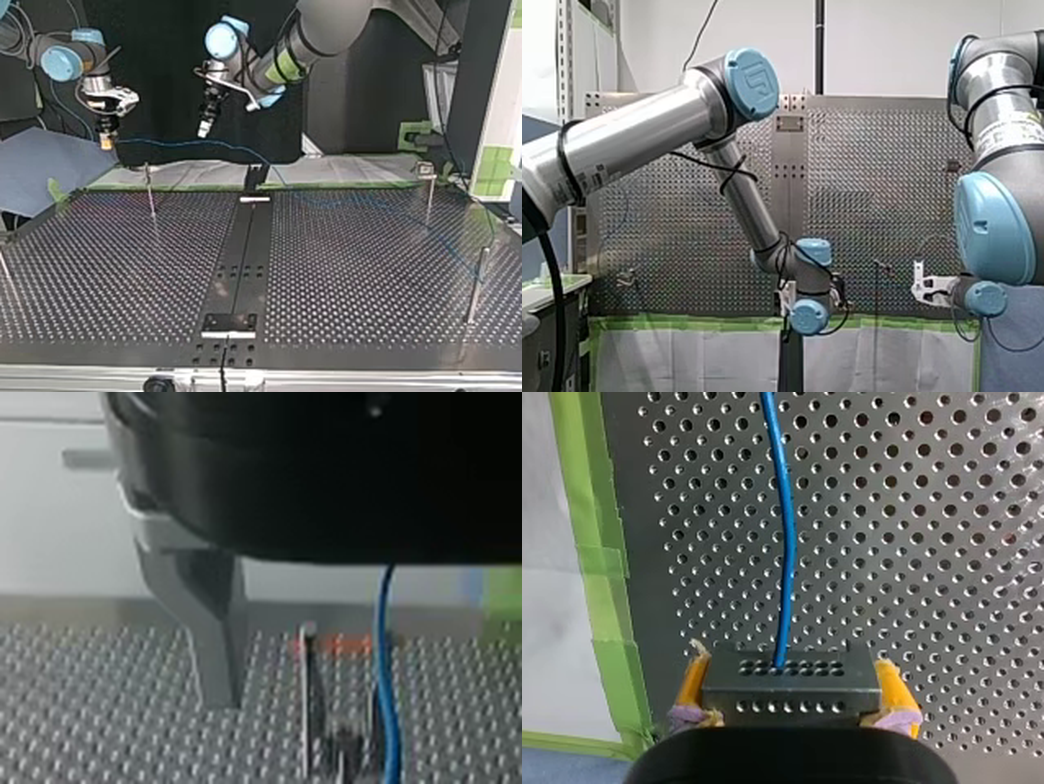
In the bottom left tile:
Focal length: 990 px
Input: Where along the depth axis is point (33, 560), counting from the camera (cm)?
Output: 129.0 cm
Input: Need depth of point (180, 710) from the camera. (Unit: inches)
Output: 25.1 in
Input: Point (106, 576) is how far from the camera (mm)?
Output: 1287 mm
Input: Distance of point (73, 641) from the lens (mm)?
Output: 730 mm
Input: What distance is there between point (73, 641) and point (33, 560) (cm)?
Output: 58.5 cm
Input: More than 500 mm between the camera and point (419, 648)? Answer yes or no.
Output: Yes
